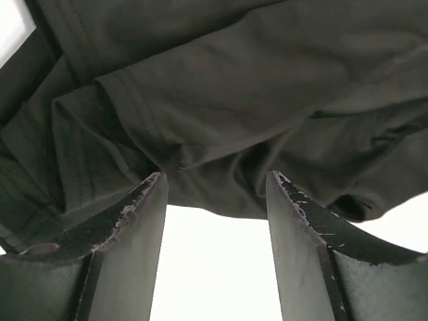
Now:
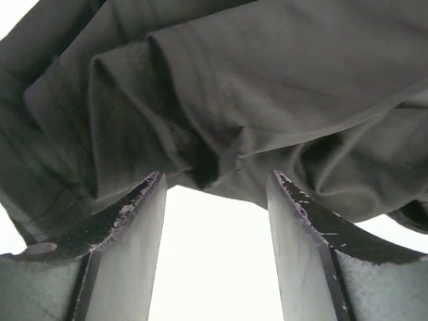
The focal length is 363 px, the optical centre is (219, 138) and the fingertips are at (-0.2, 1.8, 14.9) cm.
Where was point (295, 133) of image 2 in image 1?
[224, 145]
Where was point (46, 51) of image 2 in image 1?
[16, 98]
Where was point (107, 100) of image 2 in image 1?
[67, 132]
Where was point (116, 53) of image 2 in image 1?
[70, 95]
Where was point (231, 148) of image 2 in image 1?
[172, 162]
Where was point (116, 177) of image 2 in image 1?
[80, 194]
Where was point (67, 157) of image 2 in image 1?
[38, 181]
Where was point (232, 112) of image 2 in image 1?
[169, 133]
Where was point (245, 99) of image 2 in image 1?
[178, 122]
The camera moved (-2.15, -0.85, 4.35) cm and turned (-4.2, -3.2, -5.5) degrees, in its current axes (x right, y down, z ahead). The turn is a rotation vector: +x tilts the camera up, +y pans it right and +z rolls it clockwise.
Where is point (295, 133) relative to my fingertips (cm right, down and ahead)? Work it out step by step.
In image 1: (224, 145)
Lens distortion: small
Without the rotation = (224, 145) rotated by (4.2, 3.2, 5.5) degrees = (245, 120)
Shift in x = 245 - 295 = -50 px
Pixels from centre = 245 - 219 = 26 px
Depth = (focal length * move right - pixels from centre * move ahead) / shift = (363 * (-2.15) - 26 * 4.35) / (-50) = (-780.45 - 113.1) / (-50) = -893.55 / (-50) = 17.9 cm
Right of the camera = (x - centre x) * depth / focal length = (295 - 219) * 17.9 / 363 = 3.7 cm
Down from the camera = (y - centre y) * depth / focal length = (133 - 138) * 17.9 / 363 = -0.2 cm
From the fingertips = (right, down, depth) - fingertips = (3.7, -0.2, 17.9) - (-0.2, 1.8, 14.9) = (3.9, -2.0, 3.0) cm
Would the fingertips close on that exact spot? no
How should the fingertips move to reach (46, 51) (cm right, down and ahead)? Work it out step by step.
In image 1: (16, 98)
Lens distortion: small
Without the rotation = (16, 98) rotated by (4.2, 3.2, 5.5) degrees = (45, 54)
Shift in y = 54 - 51 = 3 px, too small to triangulate
Depth by eye: about 14.5 cm
Right of the camera = (x - centre x) * depth / focal length = (46 - 219) * 14.5 / 363 = -6.9 cm
Down from the camera = (y - centre y) * depth / focal length = (51 - 138) * 14.5 / 363 = -3.5 cm
From the fingertips = (right, down, depth) - fingertips = (-6.9, -3.5, 14.5) - (-0.2, 1.8, 14.9) = (-6.7, -5.3, -0.4) cm
Would the fingertips close on that exact spot? no
